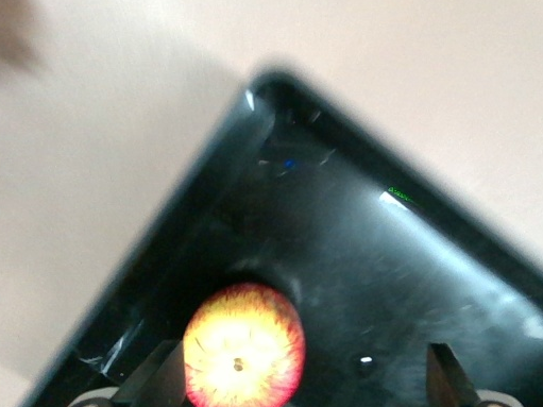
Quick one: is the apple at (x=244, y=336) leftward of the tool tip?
yes
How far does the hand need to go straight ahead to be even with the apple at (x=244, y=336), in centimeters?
Projected onto the approach axis, the distance from the fingertips to the apple at (x=244, y=336) comes to 5.6 centimeters.
